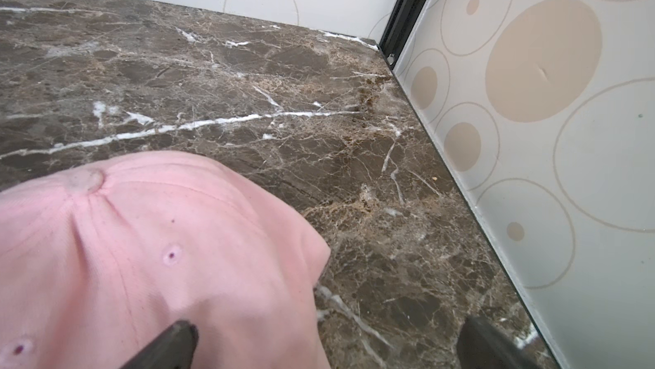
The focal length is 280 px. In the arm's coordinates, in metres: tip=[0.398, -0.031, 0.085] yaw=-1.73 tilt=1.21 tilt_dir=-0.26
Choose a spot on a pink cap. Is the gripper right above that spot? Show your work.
Pink cap: at (131, 243)
Spot straight below the gripper: (314, 350)
Error right in the image ≈ -0.081 m
Error up in the image ≈ 0.032 m
Image right, in the arm's axes = (cos(yaw), sin(yaw)) = (cos(-1.73), sin(-1.73)) = (-0.159, -0.987)
Image up, in the arm's axes = (-sin(yaw), cos(yaw)) = (0.987, -0.159)
Move = error right * image right + error up * image up = -0.081 * (-0.159, -0.987) + 0.032 * (0.987, -0.159) = (0.044, 0.075) m
Goal = tip + move = (0.398, -0.031) + (0.044, 0.075) = (0.442, 0.044) m
Length of the move = sqrt(0.044^2 + 0.075^2) = 0.087 m
Lined up (within 0.02 m)? 0.087 >= 0.02, so no
